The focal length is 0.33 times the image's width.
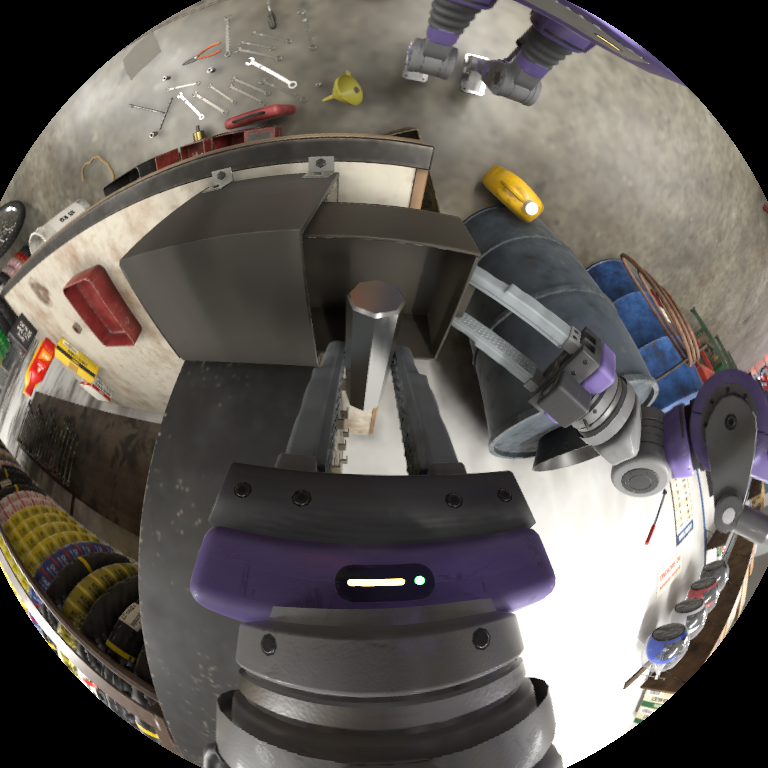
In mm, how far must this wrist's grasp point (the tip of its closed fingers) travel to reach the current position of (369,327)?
48

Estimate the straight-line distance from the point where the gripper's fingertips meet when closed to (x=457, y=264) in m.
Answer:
0.10

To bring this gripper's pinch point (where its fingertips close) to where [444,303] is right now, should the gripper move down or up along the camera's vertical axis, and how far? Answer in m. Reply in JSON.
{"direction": "up", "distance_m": 0.053}

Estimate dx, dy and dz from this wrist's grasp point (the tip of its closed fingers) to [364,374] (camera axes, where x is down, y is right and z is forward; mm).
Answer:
(13, -2, -13)

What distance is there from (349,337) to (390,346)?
0.02 metres

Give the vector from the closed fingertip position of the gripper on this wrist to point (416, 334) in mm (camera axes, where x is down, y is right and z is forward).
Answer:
(-33, 44, 96)

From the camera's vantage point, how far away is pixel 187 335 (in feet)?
0.63

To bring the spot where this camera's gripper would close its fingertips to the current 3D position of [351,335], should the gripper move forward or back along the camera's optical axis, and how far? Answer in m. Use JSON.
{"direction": "back", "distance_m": 0.036}

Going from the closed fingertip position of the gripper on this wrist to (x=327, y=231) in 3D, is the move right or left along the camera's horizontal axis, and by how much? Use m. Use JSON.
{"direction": "left", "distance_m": 0.026}

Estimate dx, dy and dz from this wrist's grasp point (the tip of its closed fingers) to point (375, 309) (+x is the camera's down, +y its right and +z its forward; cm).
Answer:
(-1.5, 0.6, -5.2)

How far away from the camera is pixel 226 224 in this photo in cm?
12.7

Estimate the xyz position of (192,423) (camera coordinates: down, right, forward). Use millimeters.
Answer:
(38, -185, 197)

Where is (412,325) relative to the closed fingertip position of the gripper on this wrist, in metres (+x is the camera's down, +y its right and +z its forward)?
(-0.044, 0.041, 0.103)

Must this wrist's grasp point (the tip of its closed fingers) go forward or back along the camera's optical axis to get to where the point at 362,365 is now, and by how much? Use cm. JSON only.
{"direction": "back", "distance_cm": 2.0}

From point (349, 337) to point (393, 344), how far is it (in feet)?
0.08

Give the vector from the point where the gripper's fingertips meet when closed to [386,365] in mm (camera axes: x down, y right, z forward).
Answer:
(8, 11, -15)

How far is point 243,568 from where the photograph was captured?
0.116ft

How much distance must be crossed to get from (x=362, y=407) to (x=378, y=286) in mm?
96

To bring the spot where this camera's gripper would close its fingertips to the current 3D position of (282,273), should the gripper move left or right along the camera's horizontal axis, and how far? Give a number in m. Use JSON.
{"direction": "left", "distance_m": 0.057}

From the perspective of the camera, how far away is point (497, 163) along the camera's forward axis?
0.68 m
